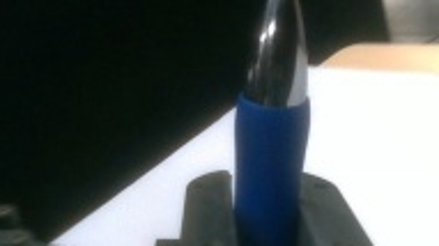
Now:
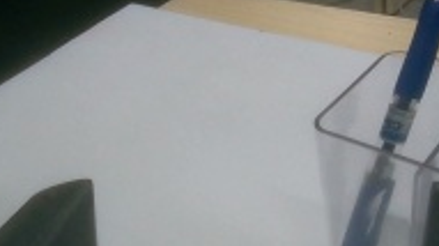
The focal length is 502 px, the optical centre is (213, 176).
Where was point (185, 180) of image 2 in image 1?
[385, 225]
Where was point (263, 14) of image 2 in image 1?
[430, 60]
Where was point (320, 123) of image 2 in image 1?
out of view
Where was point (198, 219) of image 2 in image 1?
out of view
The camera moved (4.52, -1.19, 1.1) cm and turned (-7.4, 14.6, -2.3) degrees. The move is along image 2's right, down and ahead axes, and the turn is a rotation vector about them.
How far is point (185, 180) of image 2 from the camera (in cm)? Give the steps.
Match in image 1: (385, 225)
Lens distortion: small
Corrected for the turn = (385, 225) rotated by (7.4, -14.6, 2.3) degrees = (250, 163)
Disparity in x = 250 − 185 = 65 px
Pixels from centre = 250 − 213 = 37 px
Depth = (focal length × move right − pixels from centre × move ahead) / disparity = (502 × 4.52 − 37 × 1.1) / 65 = (2269.04 − 40.7) / 65 = 2228.34 / 65 = 34.3 cm
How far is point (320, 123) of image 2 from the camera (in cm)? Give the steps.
Match in image 1: out of view, so can't triangulate
Estimated depth ≈ 19.2 cm
